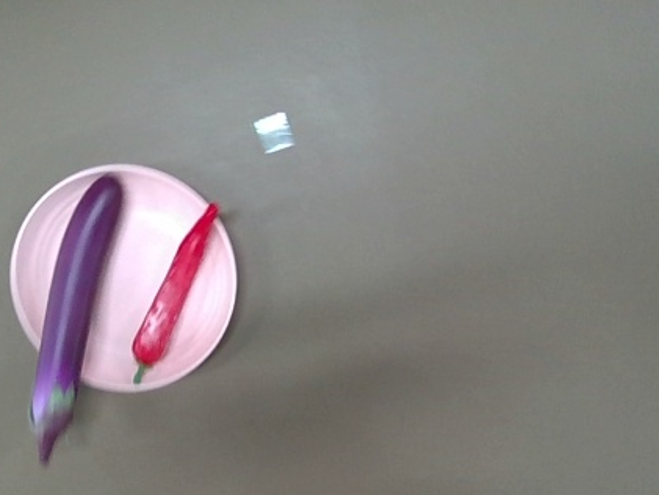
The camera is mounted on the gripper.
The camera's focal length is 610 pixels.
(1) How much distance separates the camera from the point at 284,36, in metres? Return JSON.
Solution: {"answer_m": 0.53}
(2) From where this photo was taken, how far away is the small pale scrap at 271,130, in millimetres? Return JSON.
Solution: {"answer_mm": 537}
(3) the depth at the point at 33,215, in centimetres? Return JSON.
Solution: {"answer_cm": 51}
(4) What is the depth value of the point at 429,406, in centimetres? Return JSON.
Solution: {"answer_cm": 57}
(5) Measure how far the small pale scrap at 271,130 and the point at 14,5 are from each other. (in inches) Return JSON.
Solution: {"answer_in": 10}
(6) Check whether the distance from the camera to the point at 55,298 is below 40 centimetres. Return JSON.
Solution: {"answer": false}
